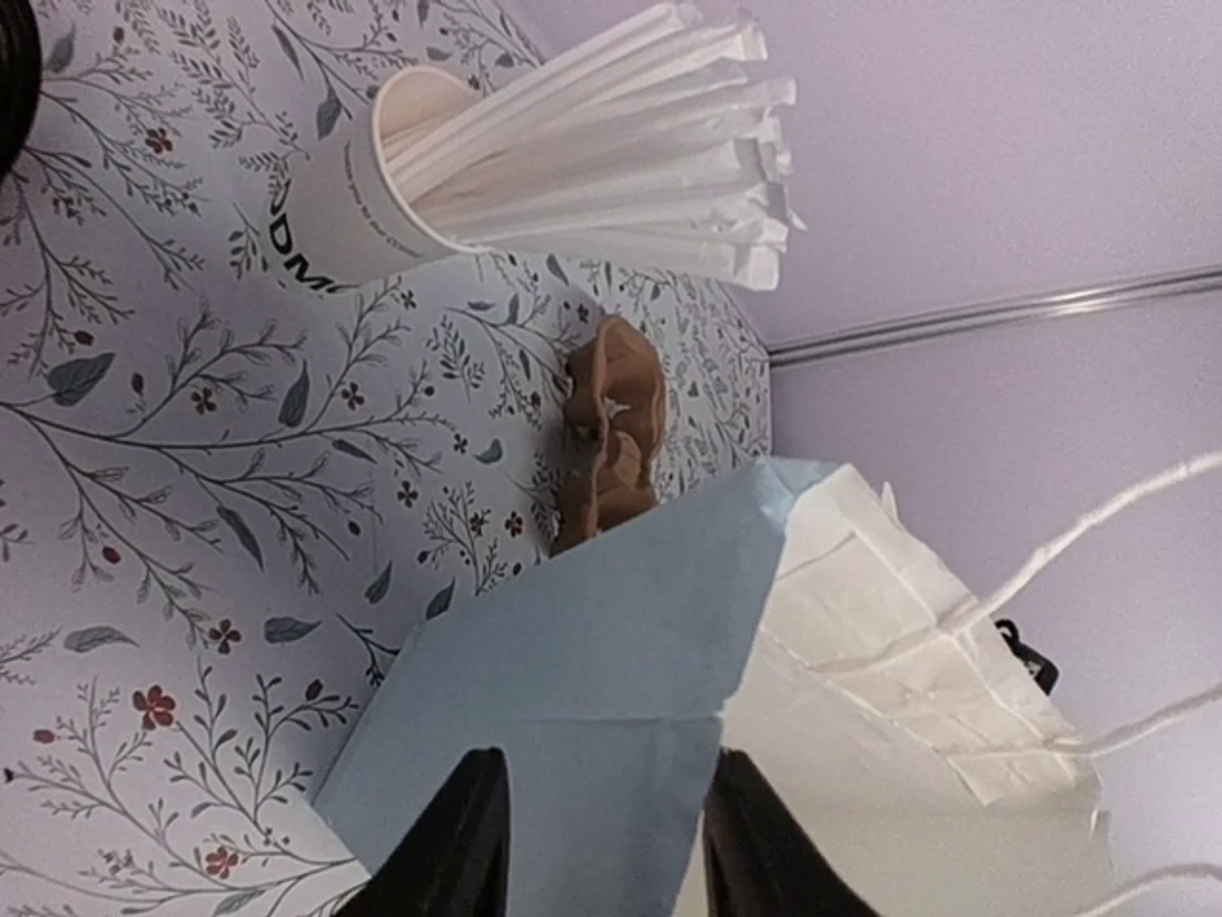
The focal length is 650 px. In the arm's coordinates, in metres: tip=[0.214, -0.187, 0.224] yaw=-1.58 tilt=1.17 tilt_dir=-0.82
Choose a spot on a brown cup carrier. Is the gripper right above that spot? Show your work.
Brown cup carrier: pixel (625, 434)
Spot straight below the gripper: (128, 650)
Gap right in the image: about 0.320 m
Gap up in the image: about 0.156 m
Image right, in the arm's axes = (cos(yaw), sin(yaw)) = (cos(-1.58), sin(-1.58)) = (-0.009, -1.000)
Image up, in the arm's axes = (-sin(yaw), cos(yaw)) = (1.000, -0.009)
Move = gap right * image right + gap up * image up = 0.320 * (-0.009, -1.000) + 0.156 * (1.000, -0.009) = (0.153, -0.321) m
New position = tip + move = (0.214, -0.187) + (0.153, -0.321) = (0.367, -0.508) m
Distance to move = sqrt(0.153^2 + (-0.321)^2) = 0.356 m
Lined up (within 0.02 m)? 0.356 >= 0.02, so no
